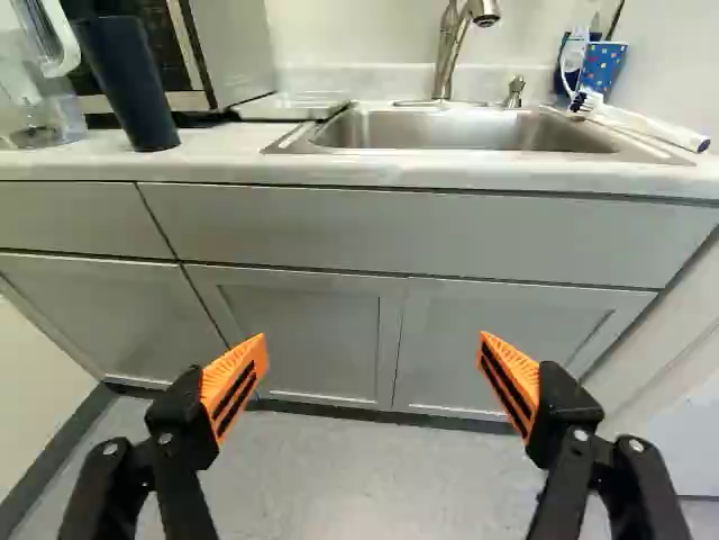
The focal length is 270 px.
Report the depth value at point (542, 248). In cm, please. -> 37.7
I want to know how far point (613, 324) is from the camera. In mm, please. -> 424
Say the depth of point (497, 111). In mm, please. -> 639
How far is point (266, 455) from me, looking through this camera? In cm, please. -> 69.3
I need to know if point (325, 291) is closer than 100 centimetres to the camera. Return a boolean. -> true
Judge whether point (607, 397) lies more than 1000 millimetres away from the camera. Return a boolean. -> false
